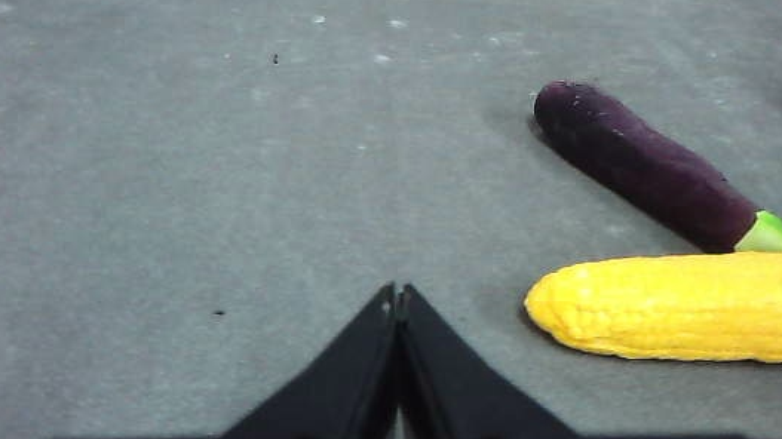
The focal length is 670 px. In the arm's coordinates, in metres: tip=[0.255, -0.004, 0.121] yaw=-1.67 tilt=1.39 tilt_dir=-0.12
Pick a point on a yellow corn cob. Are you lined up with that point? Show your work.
Yellow corn cob: pixel (776, 307)
Spot straight below the gripper: below the image
Error right in the image ≈ 0.151 m
Error up in the image ≈ 0.091 m
Image right, in the arm's axes = (cos(yaw), sin(yaw)) = (cos(-1.67), sin(-1.67)) = (-0.099, -0.995)
Image up, in the arm's axes = (-sin(yaw), cos(yaw)) = (0.995, -0.099)
Move = error right × image right + error up × image up = 0.151 × (-0.099, -0.995) + 0.091 × (0.995, -0.099) = (0.076, -0.159) m
New position = tip + move = (0.255, -0.004) + (0.076, -0.159) = (0.331, -0.163) m
Distance to move = √(0.076² + (-0.159)²) = 0.176 m
Lined up (within 0.02 m)? 0.176 ≥ 0.02, so no
